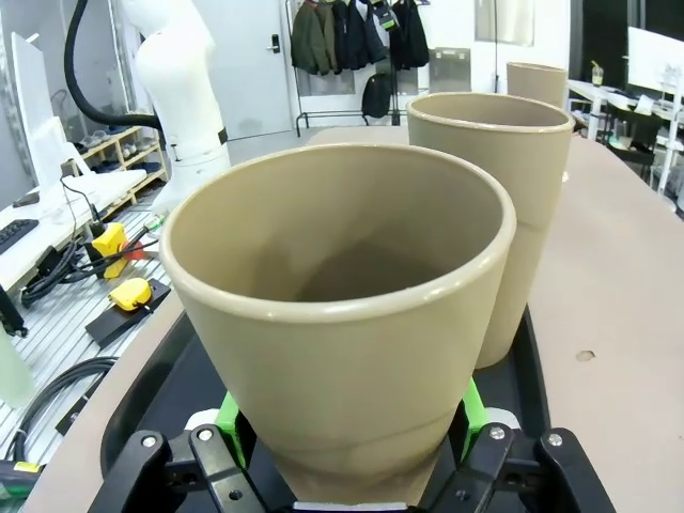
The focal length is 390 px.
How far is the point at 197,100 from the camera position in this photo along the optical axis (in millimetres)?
559

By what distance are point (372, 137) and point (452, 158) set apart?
2.010 ft

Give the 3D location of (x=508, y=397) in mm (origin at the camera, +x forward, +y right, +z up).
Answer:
(217, 102, -78)

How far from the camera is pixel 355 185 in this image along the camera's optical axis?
12.4 cm

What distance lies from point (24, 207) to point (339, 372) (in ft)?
4.154

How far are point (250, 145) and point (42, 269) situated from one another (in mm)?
3477

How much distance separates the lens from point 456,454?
10.9cm

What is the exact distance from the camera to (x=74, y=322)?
541 millimetres

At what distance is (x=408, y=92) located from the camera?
143.07 inches

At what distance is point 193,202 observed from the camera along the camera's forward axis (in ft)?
0.320

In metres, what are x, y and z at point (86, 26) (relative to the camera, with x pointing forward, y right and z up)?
(2.173, -2.085, 1.976)

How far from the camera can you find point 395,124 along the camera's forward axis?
3780 millimetres

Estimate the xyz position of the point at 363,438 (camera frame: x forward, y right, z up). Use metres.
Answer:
(0.086, 0.005, -0.040)

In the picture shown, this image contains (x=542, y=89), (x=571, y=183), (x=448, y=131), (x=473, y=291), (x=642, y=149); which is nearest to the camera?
(x=473, y=291)

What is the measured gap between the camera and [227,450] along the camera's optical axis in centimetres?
9.1

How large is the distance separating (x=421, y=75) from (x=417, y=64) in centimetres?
25.4

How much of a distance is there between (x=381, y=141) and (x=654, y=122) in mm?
2450

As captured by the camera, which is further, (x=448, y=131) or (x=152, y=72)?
(x=152, y=72)

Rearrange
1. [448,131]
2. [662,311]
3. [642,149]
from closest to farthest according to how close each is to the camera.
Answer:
[448,131], [662,311], [642,149]

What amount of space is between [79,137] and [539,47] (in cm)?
427.2

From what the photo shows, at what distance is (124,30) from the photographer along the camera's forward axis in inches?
102.39

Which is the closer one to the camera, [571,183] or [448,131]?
[448,131]

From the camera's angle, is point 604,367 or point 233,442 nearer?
point 233,442
